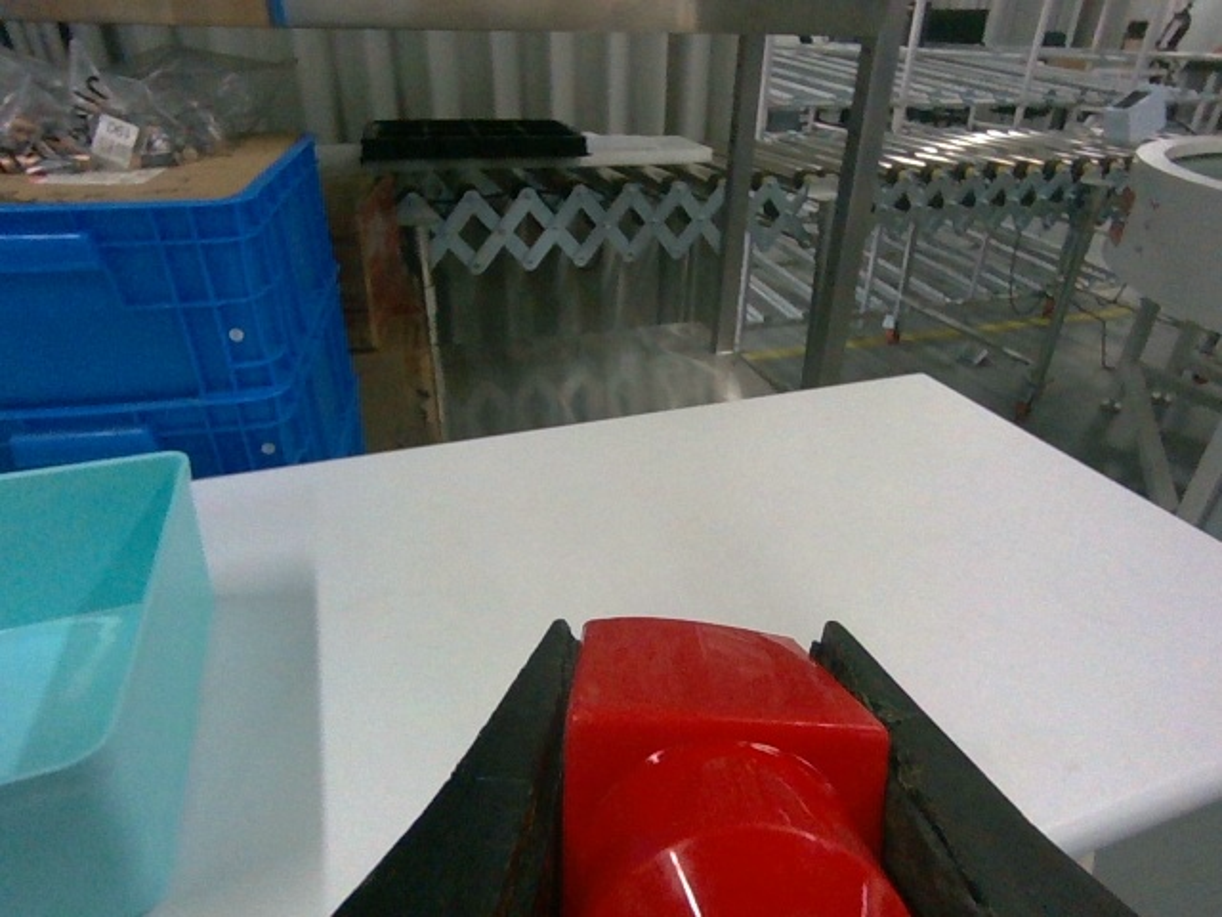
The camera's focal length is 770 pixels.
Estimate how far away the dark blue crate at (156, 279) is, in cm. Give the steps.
Real size ≈ 15.5 cm
Edge pixels: (143, 203), (178, 395)
Size in pixels = √((178 - 143)² + (395 - 203)²) = 195 px
Depth = focal length · real size / size in pixels = 770 · 15.5 / 195 = 61.2 cm
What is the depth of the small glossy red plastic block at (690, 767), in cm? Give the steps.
Real size ≈ 3.2 cm
Edge pixels: (566, 767), (886, 767)
Size in pixels = 886 - 566 = 320 px
Depth = focal length · real size / size in pixels = 770 · 3.2 / 320 = 7.7 cm
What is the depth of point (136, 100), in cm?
76.1
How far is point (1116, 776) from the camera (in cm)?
40.7
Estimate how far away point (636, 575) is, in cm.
54.0
